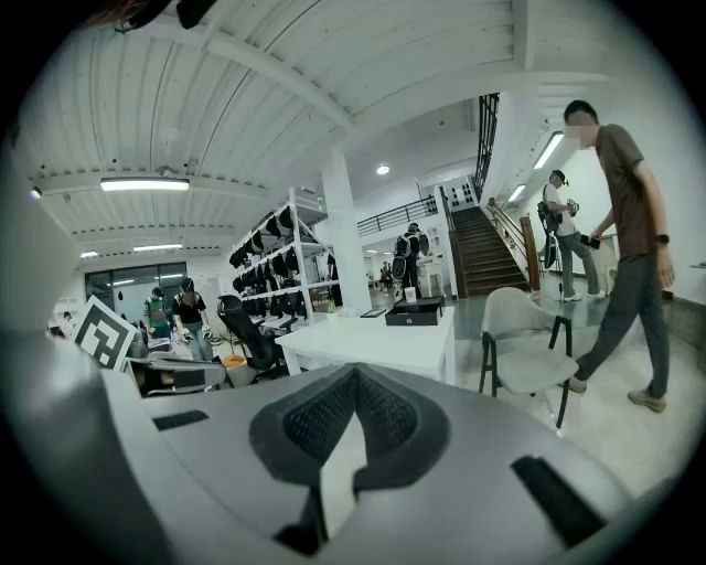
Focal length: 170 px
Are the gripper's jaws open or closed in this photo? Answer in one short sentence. The jaws look mostly closed, with their tips together and a gap between them nearer the base.
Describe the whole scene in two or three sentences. This is a wide fisheye view of a large, bright indoor workspace with white walls and a ribbed white ceiling, seen from behind a gripper. A white table, chairs and shelves full of dark items fill the middle, with a staircase rising behind them. Several people are standing or walking around the room, including a man in a brown shirt on the right.
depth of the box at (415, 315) approx. 2.2 feet
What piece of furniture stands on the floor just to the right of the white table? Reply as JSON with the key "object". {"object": "chair"}
